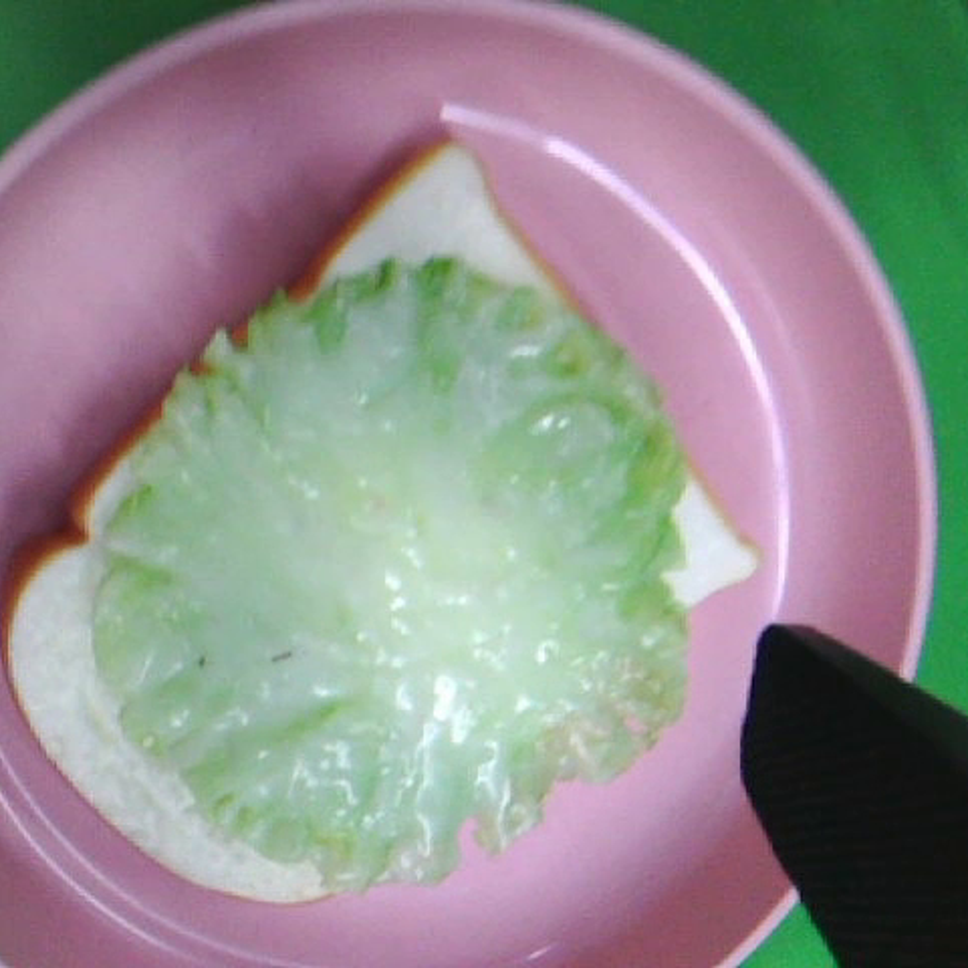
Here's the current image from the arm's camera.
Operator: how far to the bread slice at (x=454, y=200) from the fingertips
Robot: Approx. 104 mm.
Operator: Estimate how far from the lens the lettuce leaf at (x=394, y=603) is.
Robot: Approx. 191 mm.
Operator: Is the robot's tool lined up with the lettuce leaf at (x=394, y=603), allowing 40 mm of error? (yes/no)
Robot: Yes.
